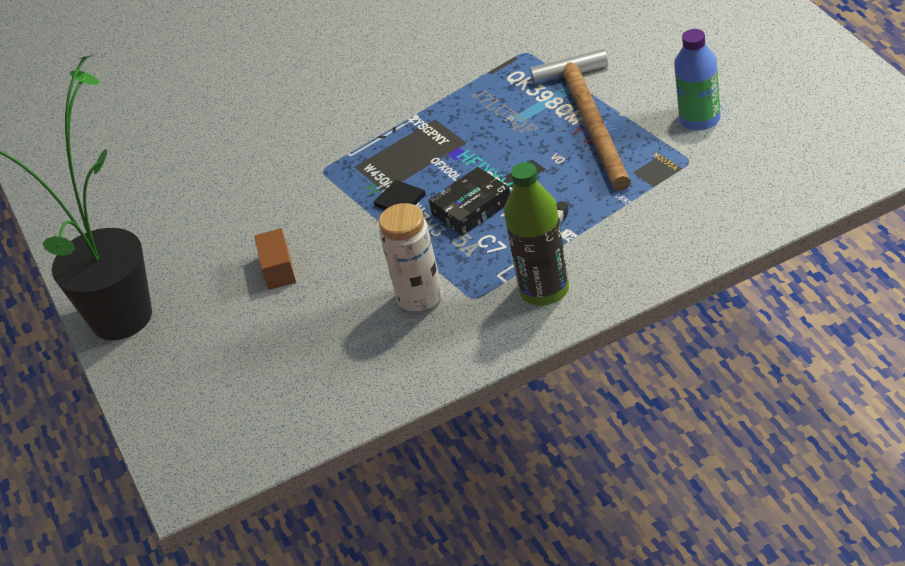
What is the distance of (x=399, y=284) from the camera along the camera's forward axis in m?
2.128

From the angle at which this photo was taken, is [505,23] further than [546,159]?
Yes

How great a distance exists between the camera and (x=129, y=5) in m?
2.788

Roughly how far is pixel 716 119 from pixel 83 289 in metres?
0.879

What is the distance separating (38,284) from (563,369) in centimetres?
114.9

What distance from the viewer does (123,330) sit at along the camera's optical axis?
2202 mm

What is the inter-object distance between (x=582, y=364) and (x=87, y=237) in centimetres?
116.8

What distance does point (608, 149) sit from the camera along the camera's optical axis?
2289 mm

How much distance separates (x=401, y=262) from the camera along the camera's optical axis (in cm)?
209.5

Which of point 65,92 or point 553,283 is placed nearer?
point 553,283

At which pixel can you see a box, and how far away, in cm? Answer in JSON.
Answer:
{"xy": [469, 201], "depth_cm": 225.5}

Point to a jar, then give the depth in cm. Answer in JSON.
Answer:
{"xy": [410, 257], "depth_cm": 208.9}

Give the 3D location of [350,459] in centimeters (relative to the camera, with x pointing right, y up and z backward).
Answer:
(-12.2, -21.0, -202.2)

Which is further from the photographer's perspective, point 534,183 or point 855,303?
point 855,303

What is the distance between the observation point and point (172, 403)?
2.115 m

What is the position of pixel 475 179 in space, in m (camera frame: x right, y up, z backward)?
(0.031, 0.139, -2.285)

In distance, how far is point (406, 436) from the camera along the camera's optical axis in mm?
2042

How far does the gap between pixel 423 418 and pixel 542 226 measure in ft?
0.890

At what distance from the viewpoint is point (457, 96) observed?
2.469 metres
